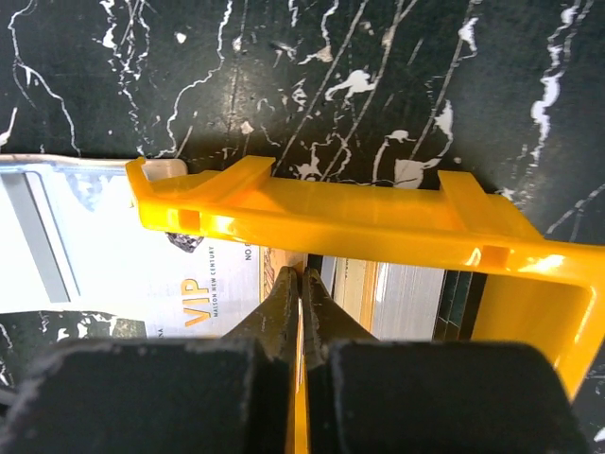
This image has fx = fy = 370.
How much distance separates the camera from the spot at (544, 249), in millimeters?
Approx. 99 millimeters.

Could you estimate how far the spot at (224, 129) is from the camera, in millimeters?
Approx. 180 millimeters.

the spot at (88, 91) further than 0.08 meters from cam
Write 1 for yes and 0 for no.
1

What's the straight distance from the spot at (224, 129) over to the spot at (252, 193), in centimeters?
Approx. 4.7 centimeters.

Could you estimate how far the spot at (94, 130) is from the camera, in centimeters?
Approx. 19.4 centimeters.

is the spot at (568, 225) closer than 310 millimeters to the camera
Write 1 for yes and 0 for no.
1

